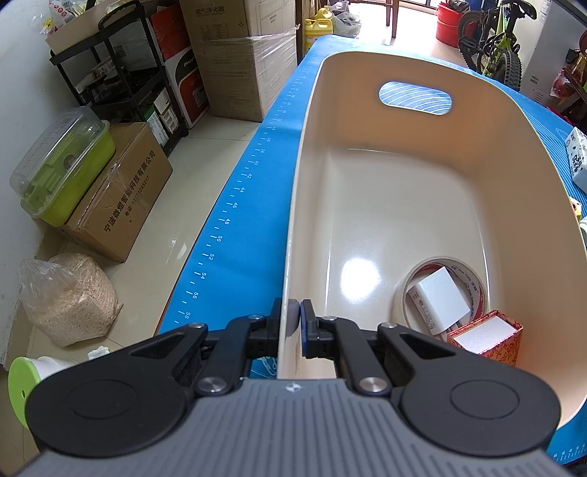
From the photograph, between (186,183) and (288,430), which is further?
(186,183)

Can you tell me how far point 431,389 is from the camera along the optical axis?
52 millimetres

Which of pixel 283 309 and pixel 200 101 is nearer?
pixel 283 309

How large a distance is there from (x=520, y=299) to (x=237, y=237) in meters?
0.27

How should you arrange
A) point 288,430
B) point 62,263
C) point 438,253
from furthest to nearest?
point 62,263
point 438,253
point 288,430

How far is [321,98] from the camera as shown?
202mm

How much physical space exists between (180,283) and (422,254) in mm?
225

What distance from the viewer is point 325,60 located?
0.19 meters

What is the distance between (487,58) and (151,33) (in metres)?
1.13

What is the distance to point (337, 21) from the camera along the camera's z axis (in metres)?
1.21

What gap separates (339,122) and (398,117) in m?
0.06

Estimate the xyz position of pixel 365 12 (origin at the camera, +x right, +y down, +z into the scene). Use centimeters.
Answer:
(57.3, -182.6, 157.9)

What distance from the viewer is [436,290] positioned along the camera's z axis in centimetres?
19.7

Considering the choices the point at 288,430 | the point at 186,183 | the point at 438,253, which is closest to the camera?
the point at 288,430

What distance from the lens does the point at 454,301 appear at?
0.625 feet

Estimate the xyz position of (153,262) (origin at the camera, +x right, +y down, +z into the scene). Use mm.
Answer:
(-417, 69, 736)

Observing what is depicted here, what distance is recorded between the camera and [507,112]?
0.19 meters

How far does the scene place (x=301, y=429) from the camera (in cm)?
4.5

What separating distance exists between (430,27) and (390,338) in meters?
2.62

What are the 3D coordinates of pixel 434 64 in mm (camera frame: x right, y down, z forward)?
(136, -170, 199)

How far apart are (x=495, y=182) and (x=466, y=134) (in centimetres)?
6.2

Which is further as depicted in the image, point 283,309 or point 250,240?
point 250,240

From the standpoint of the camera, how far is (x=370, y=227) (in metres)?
0.25
